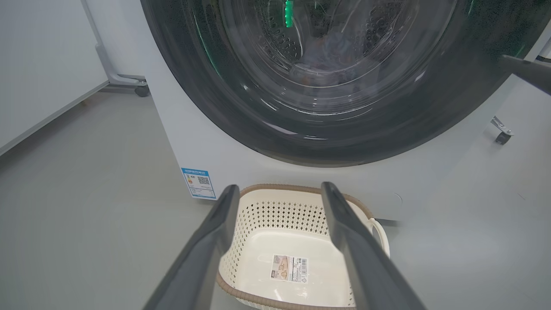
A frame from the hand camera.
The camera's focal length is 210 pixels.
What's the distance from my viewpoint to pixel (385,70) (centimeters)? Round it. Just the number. 30
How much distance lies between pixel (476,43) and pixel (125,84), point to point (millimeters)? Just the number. 1106
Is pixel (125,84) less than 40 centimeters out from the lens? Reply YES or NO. NO
